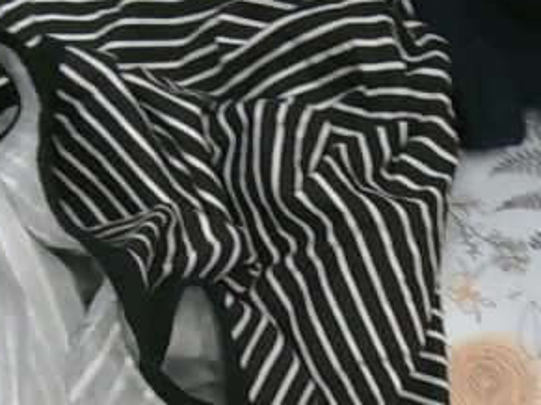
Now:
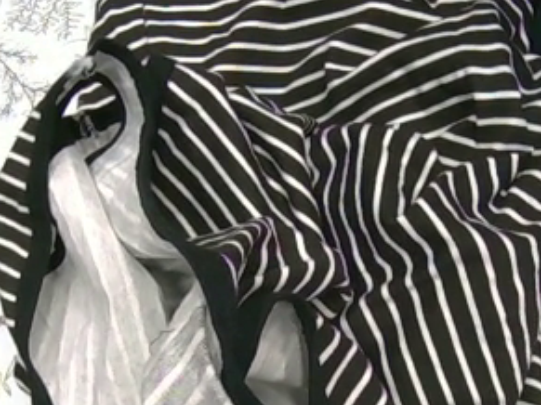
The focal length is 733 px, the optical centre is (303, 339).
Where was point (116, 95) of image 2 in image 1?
[8, 79]
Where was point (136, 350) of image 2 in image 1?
[56, 339]
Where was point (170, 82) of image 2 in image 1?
[62, 65]
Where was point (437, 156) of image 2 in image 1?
[331, 127]
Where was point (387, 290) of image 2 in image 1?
[292, 261]
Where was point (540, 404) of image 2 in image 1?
[440, 353]
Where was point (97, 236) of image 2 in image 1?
[5, 229]
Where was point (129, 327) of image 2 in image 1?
[46, 318]
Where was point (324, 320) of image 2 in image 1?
[234, 297]
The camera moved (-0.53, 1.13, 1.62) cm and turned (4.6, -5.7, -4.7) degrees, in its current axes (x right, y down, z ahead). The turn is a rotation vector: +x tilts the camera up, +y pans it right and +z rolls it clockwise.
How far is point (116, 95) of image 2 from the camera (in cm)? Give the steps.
In image 1: (8, 79)
Lens distortion: small
Without the rotation = (8, 79) rotated by (-4.6, 5.7, 4.7) degrees = (114, 132)
Shift in y = 132 - 95 = 37 px
Pixels from centre = 132 - 339 = -207 px
Depth = (focal length * move down - pixels from centre * move ahead) / shift = (733 * 1.13 - (-207) * 1.62) / 37 = (828.29 - (-335.34)) / 37 = 1163.63 / 37 = 31.4 cm
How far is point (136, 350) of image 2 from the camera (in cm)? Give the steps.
In image 1: (56, 339)
Lens distortion: small
Without the rotation = (56, 339) rotated by (-4.6, 5.7, 4.7) degrees = (133, 380)
Shift in y = 380 - 350 = 30 px
Pixels from centre = 380 - 339 = 41 px
Depth = (focal length * move down - pixels from centre * move ahead) / shift = (733 * 1.13 - 41 * 1.62) / 30 = (828.29 - 66.42) / 30 = 761.87 / 30 = 25.4 cm
